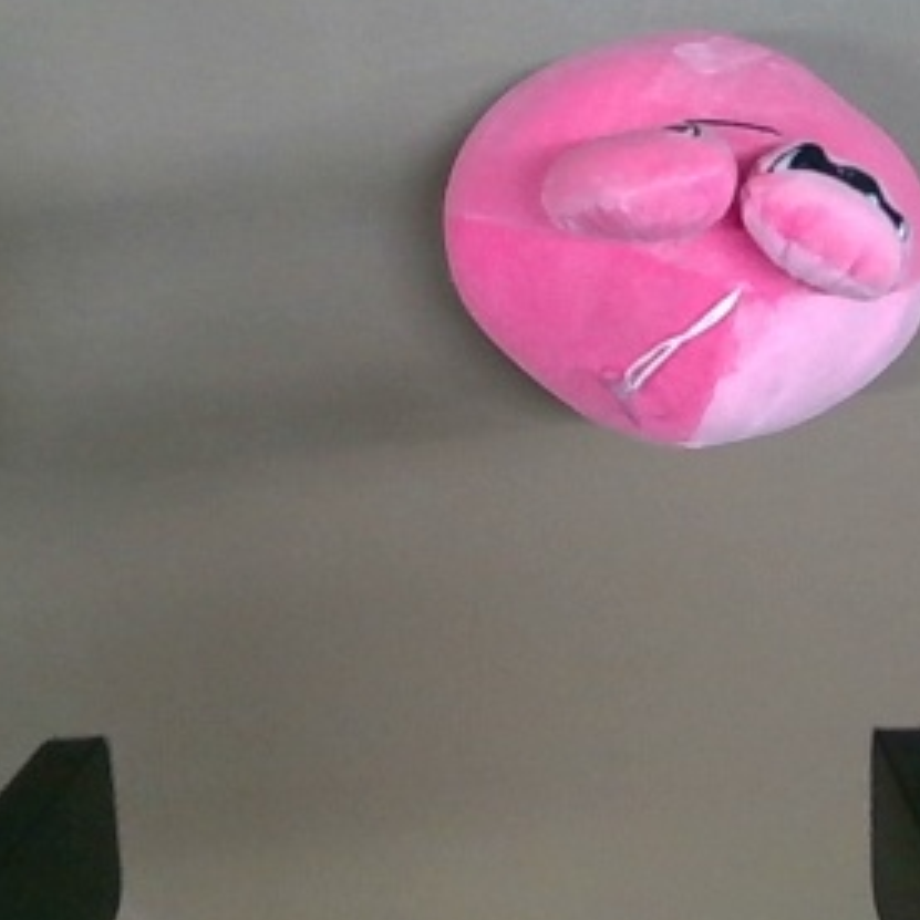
The scene depth at the plush at x=692, y=240 is 41.8 centimetres.
The breadth of the plush at x=692, y=240 is about 16.9 centimetres.
